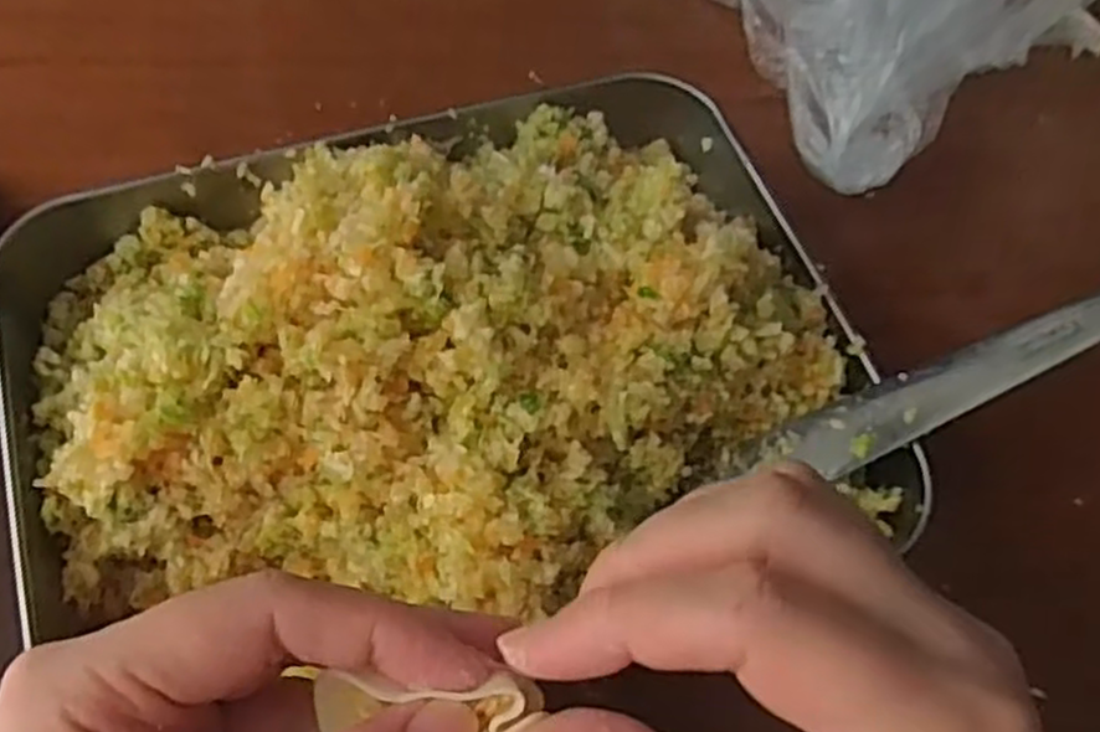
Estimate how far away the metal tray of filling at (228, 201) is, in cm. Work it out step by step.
Opposite edges: (2, 448), (875, 358)
Real size ≈ 27.5 cm
Size in the image = √((875 − 2)² + (448 − 358)²) = 878 px
Focal length ≈ 950 px
Depth = focal length × real size / size in the image = 950 × 27.5 / 878 = 29.8 cm
